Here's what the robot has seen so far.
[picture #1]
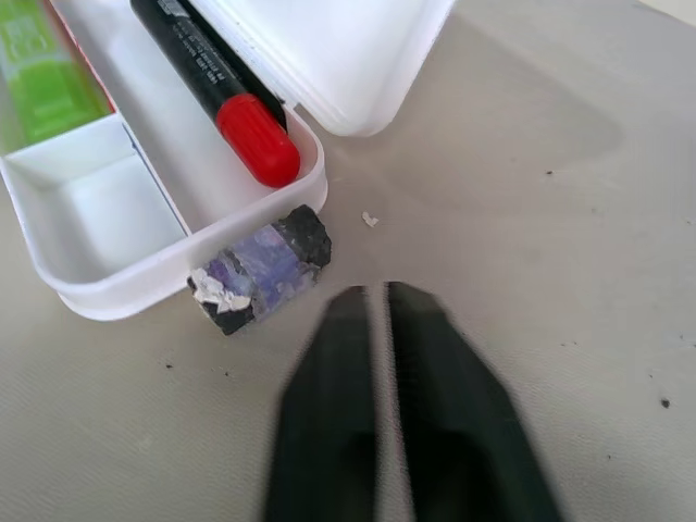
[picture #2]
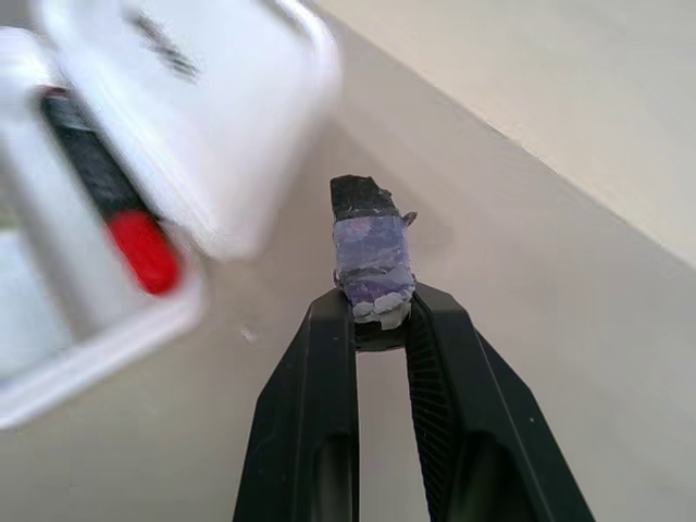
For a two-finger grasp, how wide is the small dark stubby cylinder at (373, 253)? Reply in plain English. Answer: 1.5 cm wide.
